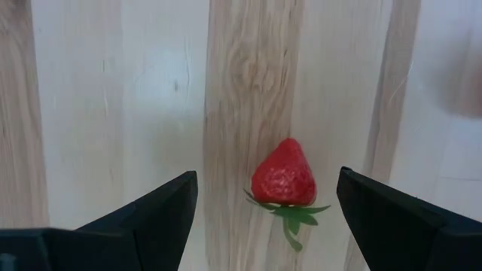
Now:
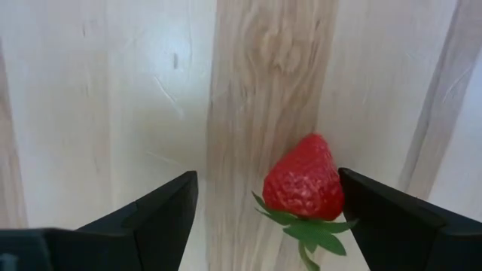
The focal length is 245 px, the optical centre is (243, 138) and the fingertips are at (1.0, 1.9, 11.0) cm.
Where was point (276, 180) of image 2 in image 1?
[261, 174]
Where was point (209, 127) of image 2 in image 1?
[205, 136]
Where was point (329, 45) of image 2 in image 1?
[295, 69]
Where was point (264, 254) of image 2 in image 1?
[256, 244]
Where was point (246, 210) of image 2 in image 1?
[239, 204]
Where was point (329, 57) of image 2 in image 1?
[296, 78]
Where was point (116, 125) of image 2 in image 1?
[128, 139]
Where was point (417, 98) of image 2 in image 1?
[367, 107]
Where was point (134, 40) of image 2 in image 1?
[143, 72]
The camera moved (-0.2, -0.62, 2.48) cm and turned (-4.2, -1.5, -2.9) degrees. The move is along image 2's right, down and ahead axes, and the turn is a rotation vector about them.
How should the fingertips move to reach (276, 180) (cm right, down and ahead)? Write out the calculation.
Match in image 1: (261, 174)
Lens distortion: small
With the camera's turn undone = (261, 174) rotated by (4.2, 1.5, 2.9) degrees = (266, 157)
Shift in y = 157 - 180 = -23 px
Pixels from centre = 157 - 138 = 19 px
Depth = (focal length * move down - pixels from centre * move ahead) / shift = (245 * (-0.62) - 19 * 2.48) / (-23) = (-151.9 - 47.12) / (-23) = -199.02 / (-23) = 8.7 cm
Right of the camera = (x - centre x) * depth / focal length = (276 - 243) * 8.7 / 245 = 1.2 cm
Down from the camera = (y - centre y) * depth / focal length = (180 - 138) * 8.7 / 245 = 1.5 cm
Offset = (right, down, depth) - fingertips = (1.2, 1.5, 8.7) - (1.0, 1.9, 11.0) = (0.2, -0.4, -2.3) cm
Would closing now pinch that exact spot? maybe
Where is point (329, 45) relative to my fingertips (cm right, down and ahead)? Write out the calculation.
Match in image 1: (295, 69)
Lens distortion: small
With the camera's turn undone = (295, 69) rotated by (4.2, 1.5, 2.9) degrees = (307, 52)
Shift in x = 307 - 329 = -22 px
Pixels from centre = 307 - 243 = 64 px
Depth = (focal length * move right - pixels from centre * move ahead) / shift = (245 * (-0.2) - 64 * 2.48) / (-22) = (-49 - 158.72) / (-22) = -207.72 / (-22) = 9.4 cm
Right of the camera = (x - centre x) * depth / focal length = (329 - 243) * 9.4 / 245 = 3.3 cm
Down from the camera = (y - centre y) * depth / focal length = (45 - 138) * 9.4 / 245 = -3.6 cm
Offset = (right, down, depth) - fingertips = (3.3, -3.6, 9.4) - (1.0, 1.9, 11.0) = (2.3, -5.5, -1.6) cm
Would closing now pinch that exact spot? no
